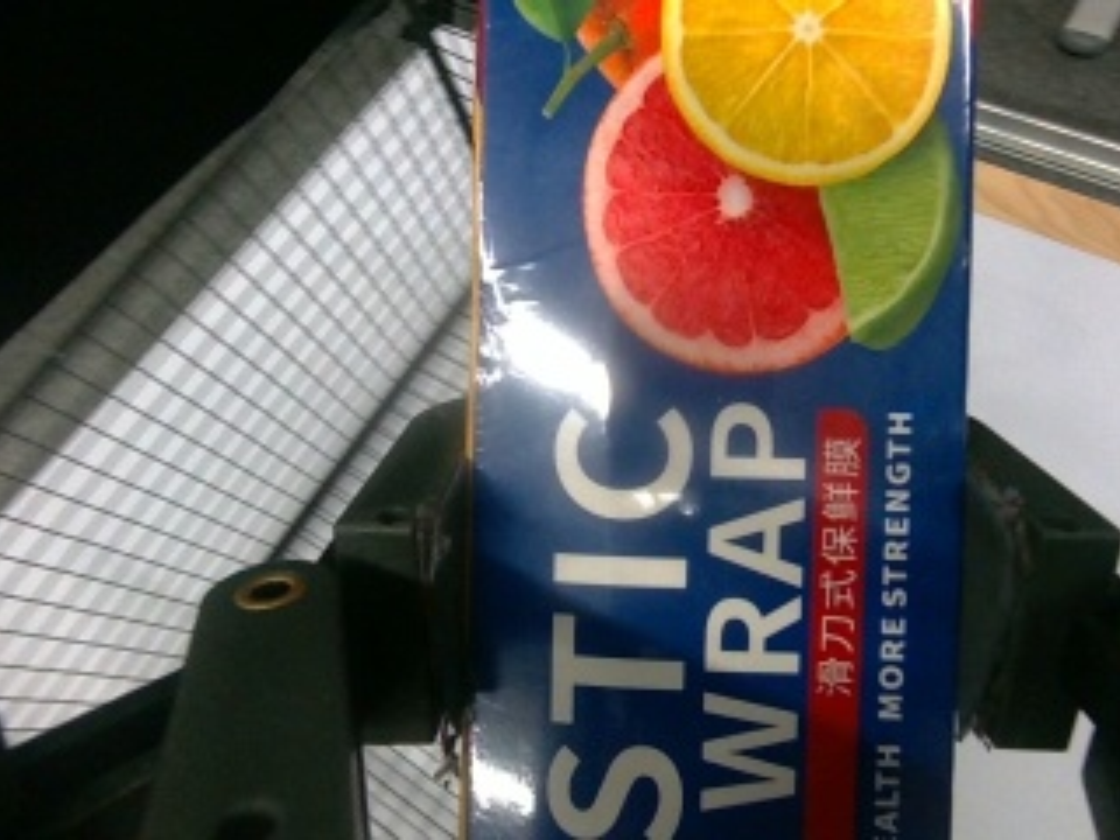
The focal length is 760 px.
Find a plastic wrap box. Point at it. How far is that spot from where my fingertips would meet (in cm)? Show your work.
Where the fingertips would meet: at (671, 463), depth ≈ 11.2 cm
Plastic wrap box: at (722, 435), depth ≈ 7.8 cm
Forward = object depth - fingertip depth = 7.8 - 11.2 = -3.4 cm
Right of the fingertips ≈ 0.3 cm
Down from the fingertips ≈ -0.5 cm
Total distance = sqrt(forward^2 + right^2 + down^2) = sqrt((-3.4)^2 + 0.3^2 + (-0.5)^2) = 3.4 cm
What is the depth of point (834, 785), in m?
0.077
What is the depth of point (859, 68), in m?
0.076
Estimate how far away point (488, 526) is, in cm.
8.0
